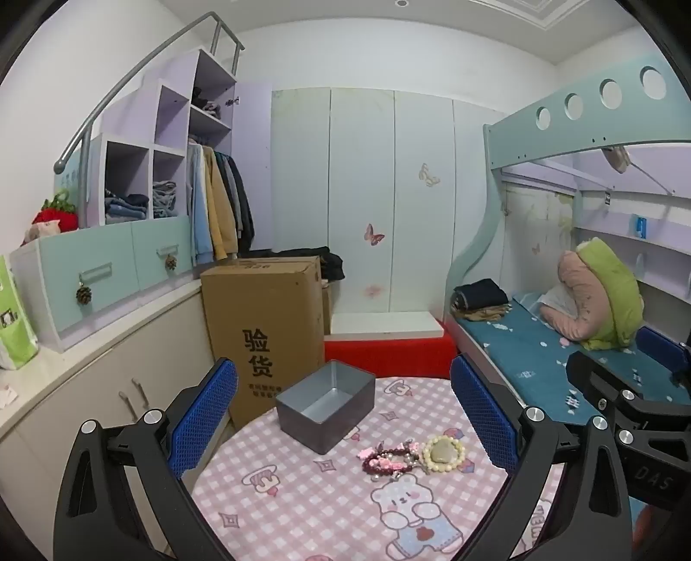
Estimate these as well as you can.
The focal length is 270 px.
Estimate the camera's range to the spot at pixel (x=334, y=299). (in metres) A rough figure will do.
1.70 metres.

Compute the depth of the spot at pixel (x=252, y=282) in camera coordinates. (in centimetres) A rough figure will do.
Depth: 92 centimetres.

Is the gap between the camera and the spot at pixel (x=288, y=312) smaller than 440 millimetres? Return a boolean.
false

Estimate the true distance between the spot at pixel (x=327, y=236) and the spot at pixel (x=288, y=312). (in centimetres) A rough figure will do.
Roughly 76 centimetres in a straight line.

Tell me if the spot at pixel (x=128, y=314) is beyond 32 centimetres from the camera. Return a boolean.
true

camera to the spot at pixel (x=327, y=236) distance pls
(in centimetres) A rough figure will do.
Its depth is about 160 centimetres.

